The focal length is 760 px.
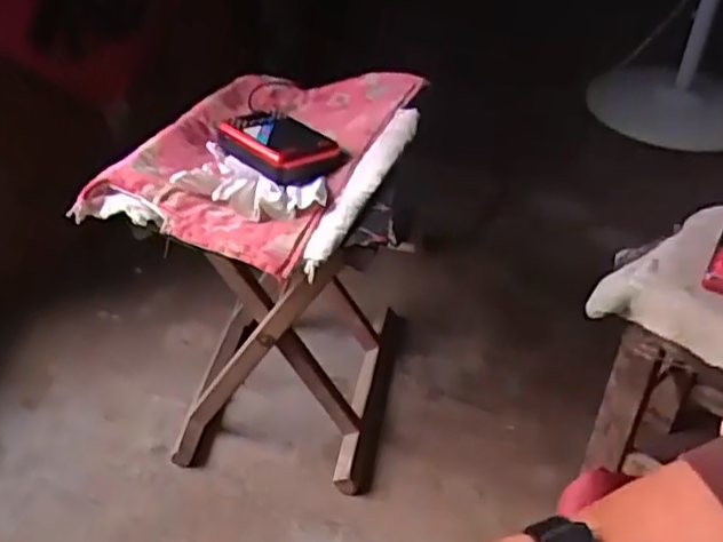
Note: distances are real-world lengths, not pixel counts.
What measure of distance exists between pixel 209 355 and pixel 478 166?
562 mm

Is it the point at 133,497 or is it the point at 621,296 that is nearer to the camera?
the point at 621,296

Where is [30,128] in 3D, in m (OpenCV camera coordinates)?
(-0.484, -0.208, 1.088)

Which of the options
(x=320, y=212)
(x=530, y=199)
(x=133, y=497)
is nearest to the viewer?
(x=320, y=212)

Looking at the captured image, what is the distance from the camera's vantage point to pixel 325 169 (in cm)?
75.9

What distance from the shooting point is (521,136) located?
1.20 metres

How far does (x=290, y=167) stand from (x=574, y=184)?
69.0 centimetres

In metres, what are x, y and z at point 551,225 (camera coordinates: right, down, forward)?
(0.323, -0.077, 1.318)

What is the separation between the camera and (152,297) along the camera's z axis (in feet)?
3.62

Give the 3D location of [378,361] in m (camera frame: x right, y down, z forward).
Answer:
(0.022, 0.122, 1.028)

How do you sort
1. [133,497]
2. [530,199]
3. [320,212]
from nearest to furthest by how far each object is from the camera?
[320,212], [133,497], [530,199]

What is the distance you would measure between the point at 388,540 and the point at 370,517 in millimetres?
35

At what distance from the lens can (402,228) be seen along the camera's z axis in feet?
3.97

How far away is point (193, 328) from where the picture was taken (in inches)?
43.35

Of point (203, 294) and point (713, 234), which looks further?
point (203, 294)

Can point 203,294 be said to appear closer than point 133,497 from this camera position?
No

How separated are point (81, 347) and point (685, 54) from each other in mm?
1253

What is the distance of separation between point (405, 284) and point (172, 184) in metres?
0.52

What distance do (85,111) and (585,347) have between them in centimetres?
80.3

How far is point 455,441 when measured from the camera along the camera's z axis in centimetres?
96.9

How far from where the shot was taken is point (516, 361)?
103.6cm

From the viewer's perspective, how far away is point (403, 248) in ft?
3.98

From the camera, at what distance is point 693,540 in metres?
0.34
